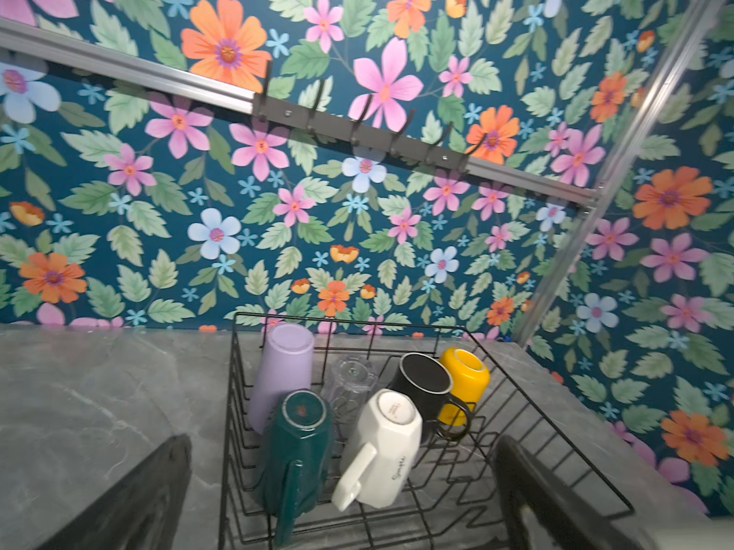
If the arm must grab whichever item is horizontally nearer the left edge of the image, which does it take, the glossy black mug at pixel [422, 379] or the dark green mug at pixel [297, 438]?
the dark green mug
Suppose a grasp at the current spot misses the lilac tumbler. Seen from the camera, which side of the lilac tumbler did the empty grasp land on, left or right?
right
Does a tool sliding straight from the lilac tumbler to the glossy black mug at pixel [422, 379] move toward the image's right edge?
yes
